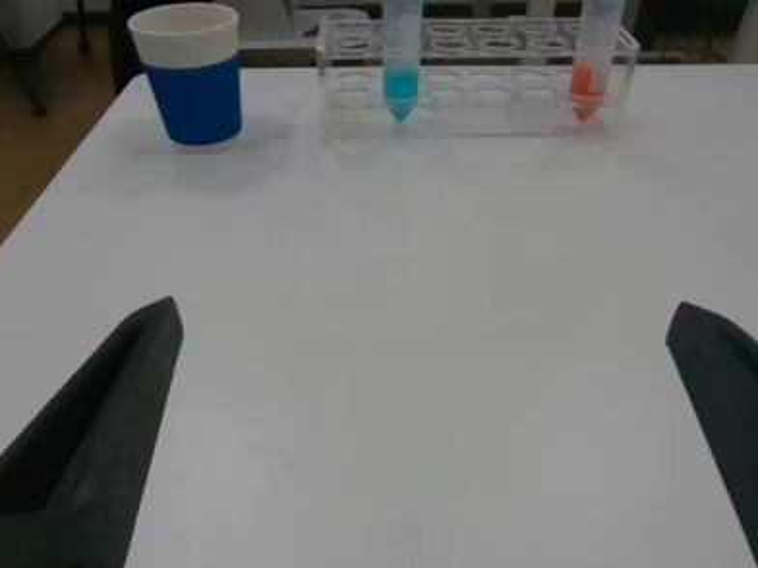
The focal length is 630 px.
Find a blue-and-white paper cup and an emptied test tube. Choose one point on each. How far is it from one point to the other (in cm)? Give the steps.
Blue-and-white paper cup: at (186, 37), depth ≈ 41.6 cm
Emptied test tube: at (401, 51), depth ≈ 45.4 cm
Offset in the image plane ≈ 14.6 cm
Depth offset = 45.4 − 41.6 = 3.8 cm
Total distance = √(offset in the image plane² + depth offset²) = √(14.6² + 3.8²) = 15.1 cm
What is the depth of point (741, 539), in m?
0.24
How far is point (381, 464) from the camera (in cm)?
27.2
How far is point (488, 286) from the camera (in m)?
0.36
